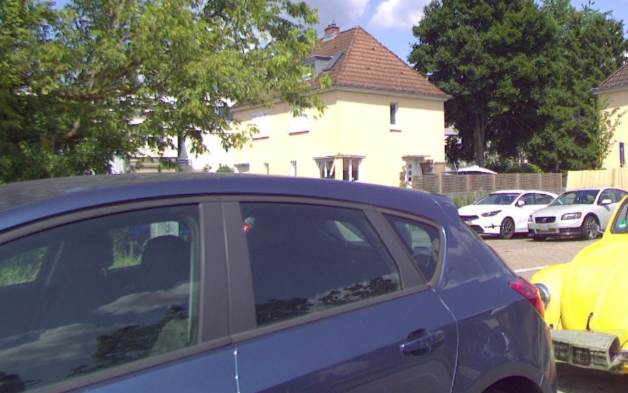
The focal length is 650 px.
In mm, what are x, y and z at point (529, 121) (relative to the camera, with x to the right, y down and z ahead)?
(14204, -4743, 41620)

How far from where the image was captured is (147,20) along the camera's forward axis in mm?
9960

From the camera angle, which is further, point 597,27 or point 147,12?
point 597,27

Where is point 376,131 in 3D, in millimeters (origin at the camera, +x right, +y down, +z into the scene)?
(3348, -3283, 33925)

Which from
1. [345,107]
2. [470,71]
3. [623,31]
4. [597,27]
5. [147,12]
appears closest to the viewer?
[147,12]

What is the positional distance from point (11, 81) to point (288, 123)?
2547 centimetres

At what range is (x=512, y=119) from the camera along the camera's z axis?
42.2m

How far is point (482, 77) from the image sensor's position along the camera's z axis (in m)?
36.3

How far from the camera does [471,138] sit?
45.2 metres

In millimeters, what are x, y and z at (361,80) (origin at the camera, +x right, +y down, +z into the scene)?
(2525, -5796, 33462)

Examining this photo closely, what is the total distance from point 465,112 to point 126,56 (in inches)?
1221

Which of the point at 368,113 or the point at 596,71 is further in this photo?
the point at 596,71

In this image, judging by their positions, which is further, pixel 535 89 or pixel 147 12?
pixel 535 89

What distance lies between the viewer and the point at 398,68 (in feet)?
118

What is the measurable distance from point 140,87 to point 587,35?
48967mm

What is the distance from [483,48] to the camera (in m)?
35.7

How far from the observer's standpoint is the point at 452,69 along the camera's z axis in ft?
136

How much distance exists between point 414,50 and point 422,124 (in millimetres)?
5607

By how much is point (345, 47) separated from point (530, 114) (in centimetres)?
1230

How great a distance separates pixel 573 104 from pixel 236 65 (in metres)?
48.7

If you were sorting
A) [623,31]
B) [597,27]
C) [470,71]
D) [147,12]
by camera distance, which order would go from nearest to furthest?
[147,12]
[470,71]
[623,31]
[597,27]

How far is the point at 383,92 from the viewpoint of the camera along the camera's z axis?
34.1 m

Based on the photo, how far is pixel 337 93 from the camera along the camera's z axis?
107 ft
